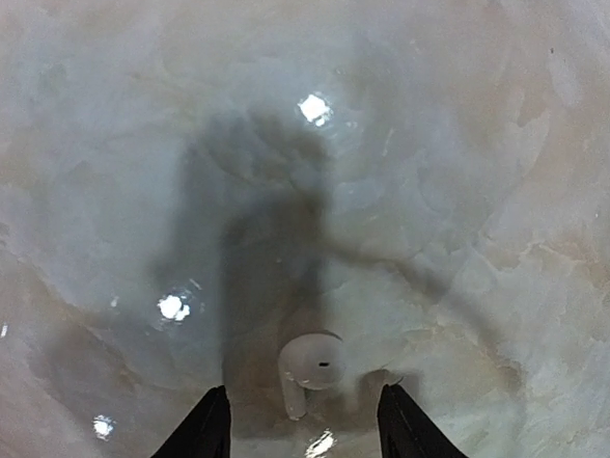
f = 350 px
Which object, the surface at [115, 96] or the surface at [552, 450], has more distance to the camera?
1: the surface at [552, 450]
2: the surface at [115, 96]
1
Give me the range from the camera to the loose white earbud located at [309, 366].
1: 182mm
2: 689mm
3: 93mm
4: 354mm
3
Give me the range from the camera to the surface at [479, 91].
1: 730mm
2: 357mm
3: 174mm
4: 85mm
4
Compute the depth of the surface at [295, 431] in camera coordinates.
1: 104mm
2: 57mm
1
